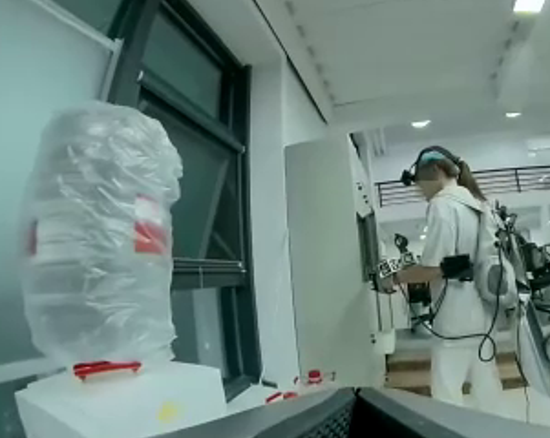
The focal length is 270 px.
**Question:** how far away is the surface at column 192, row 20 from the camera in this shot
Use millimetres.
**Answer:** Approx. 1700 mm.

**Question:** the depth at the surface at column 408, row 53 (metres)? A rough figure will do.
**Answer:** Approx. 2.37 m.

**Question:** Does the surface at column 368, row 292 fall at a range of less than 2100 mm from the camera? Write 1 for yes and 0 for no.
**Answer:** 1

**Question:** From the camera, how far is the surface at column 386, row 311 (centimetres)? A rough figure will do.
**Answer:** Approx. 221 cm.

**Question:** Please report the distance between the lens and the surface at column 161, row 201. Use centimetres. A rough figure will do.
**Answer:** Approx. 56 cm.

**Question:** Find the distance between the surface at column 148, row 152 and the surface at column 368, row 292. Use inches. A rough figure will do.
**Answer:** Approx. 56 in.

